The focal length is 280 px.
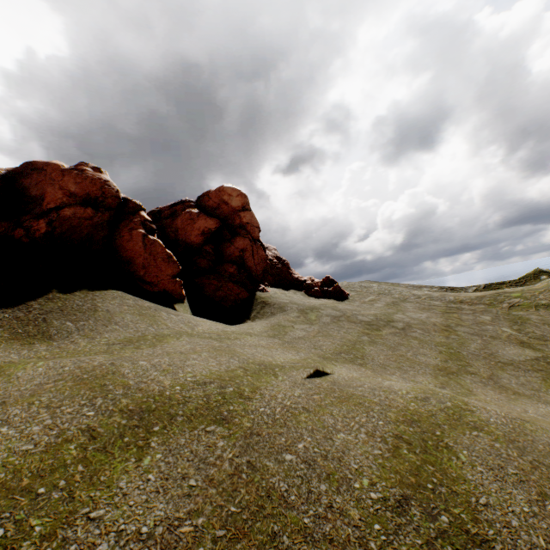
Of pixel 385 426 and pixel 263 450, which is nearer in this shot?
pixel 263 450

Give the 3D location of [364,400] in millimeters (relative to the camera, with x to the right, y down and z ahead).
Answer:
(1745, 2446, 5344)

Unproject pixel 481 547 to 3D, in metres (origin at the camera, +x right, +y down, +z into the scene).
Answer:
(2.23, 2.94, 2.96)

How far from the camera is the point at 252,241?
67.0 ft

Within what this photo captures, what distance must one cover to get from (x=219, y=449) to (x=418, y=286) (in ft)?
208

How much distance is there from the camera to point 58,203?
970 cm

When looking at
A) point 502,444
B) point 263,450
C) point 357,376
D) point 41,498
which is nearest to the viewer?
point 41,498

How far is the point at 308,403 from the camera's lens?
4.89 meters

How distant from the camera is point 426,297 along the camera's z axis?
1438 inches

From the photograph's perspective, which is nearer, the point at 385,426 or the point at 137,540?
the point at 137,540

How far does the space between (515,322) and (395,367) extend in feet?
36.6

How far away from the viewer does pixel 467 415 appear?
5316mm

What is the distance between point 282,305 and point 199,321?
611 centimetres

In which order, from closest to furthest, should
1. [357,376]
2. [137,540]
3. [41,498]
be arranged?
[137,540] → [41,498] → [357,376]

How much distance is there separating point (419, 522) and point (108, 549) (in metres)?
3.20

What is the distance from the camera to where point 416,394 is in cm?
589

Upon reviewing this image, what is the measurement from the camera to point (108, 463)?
10.5ft

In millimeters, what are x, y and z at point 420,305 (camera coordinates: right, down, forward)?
(9791, 2051, 18484)

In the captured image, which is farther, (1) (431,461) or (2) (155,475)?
(1) (431,461)

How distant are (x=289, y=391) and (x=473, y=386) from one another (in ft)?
23.3

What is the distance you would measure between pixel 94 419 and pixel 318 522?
3.11 metres

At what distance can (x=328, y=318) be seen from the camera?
14.2 metres

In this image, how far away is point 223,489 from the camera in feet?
10.2
